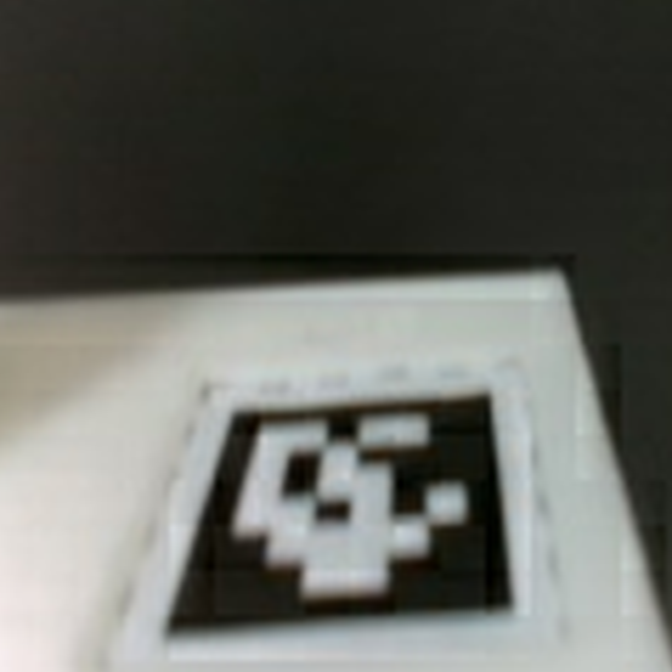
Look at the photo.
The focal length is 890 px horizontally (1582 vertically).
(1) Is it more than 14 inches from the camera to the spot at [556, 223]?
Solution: No.
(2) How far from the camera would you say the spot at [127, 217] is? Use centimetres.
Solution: 14.1 centimetres.
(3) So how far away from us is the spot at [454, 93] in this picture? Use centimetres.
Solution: 13.6 centimetres.
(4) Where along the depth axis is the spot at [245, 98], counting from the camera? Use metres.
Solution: 0.137 metres.
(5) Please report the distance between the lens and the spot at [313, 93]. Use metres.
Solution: 0.136 metres.
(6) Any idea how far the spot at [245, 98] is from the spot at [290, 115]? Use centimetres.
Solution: 0.7 centimetres.
